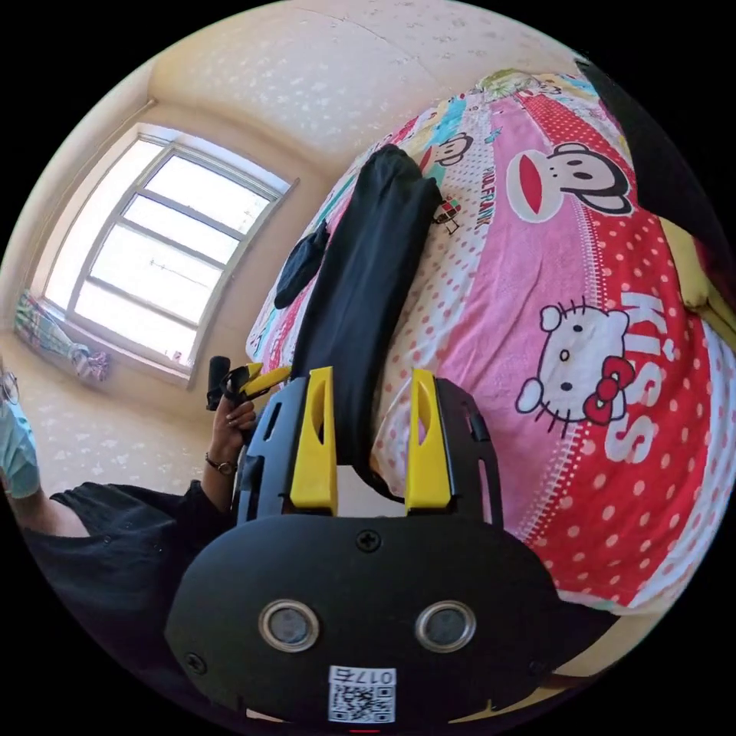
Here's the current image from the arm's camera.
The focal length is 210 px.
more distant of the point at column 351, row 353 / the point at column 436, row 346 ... The point at column 351, row 353
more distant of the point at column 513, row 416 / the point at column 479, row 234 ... The point at column 479, row 234
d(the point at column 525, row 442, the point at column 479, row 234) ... 204 millimetres
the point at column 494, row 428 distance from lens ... 111 millimetres
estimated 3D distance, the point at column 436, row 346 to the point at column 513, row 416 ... 82 millimetres
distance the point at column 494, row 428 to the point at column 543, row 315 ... 78 millimetres
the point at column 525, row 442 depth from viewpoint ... 93 millimetres
